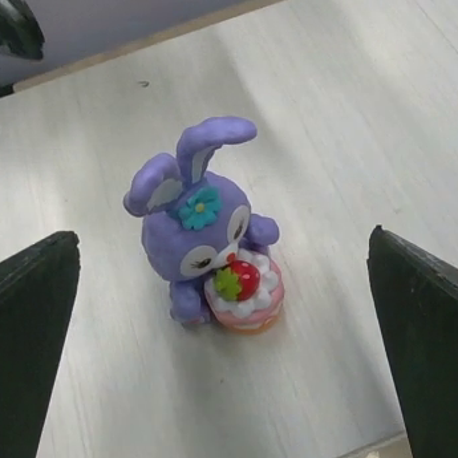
Depth to the purple-and-pink toy, please.

15.4 centimetres

What's the horizontal offset of the purple-and-pink toy from the tool tip in this view?

left by 0.5 centimetres

